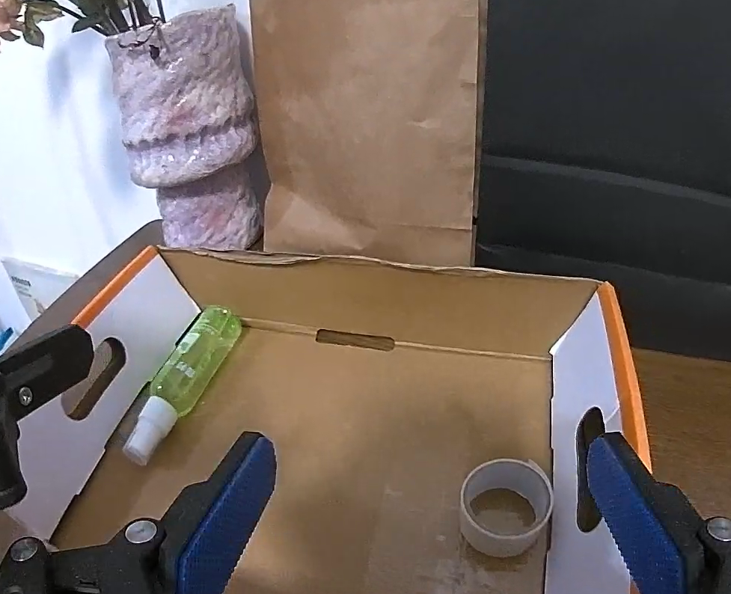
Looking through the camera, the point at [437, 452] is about 24.4 centimeters away.
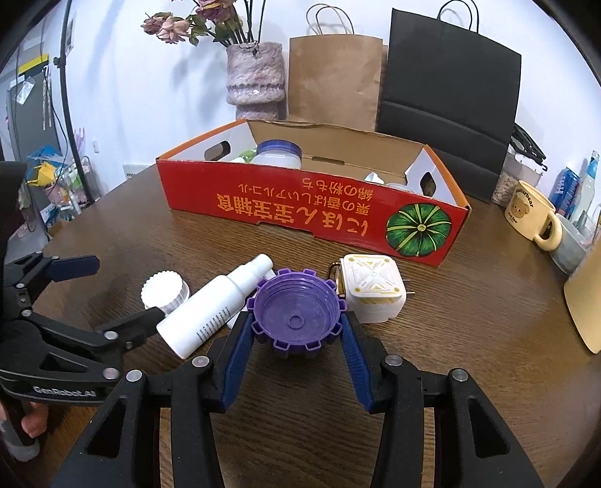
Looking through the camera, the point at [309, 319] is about 12.2 centimeters away.
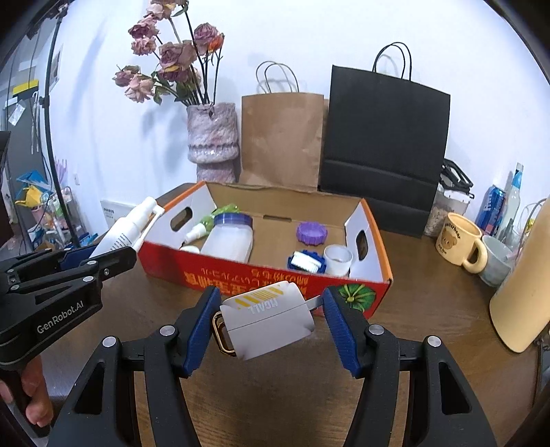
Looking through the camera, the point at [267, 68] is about 38.6 centimeters away.
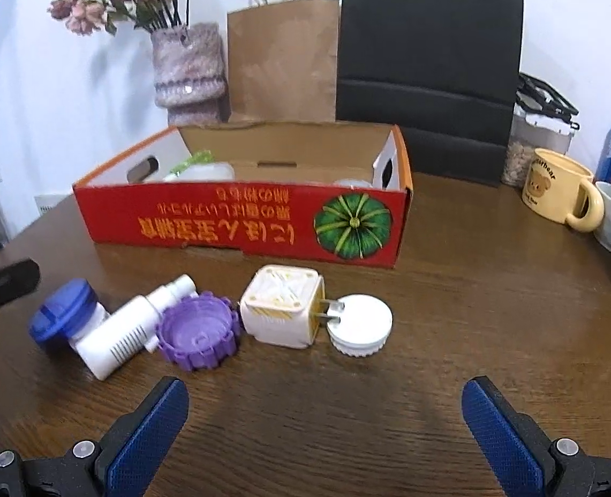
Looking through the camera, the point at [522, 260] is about 26.8 centimeters away.
